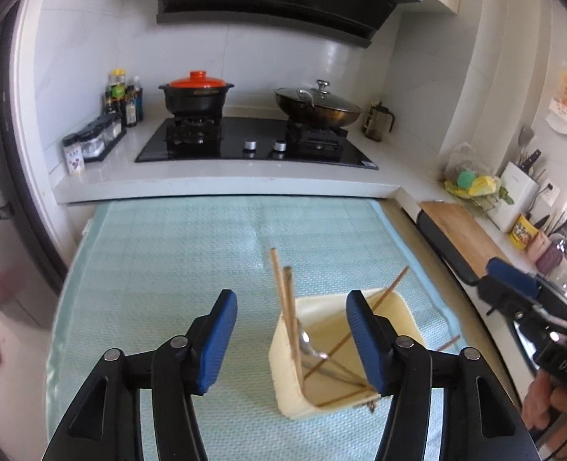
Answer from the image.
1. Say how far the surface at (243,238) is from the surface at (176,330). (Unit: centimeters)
22.7
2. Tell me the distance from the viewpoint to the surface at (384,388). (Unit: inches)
2.5
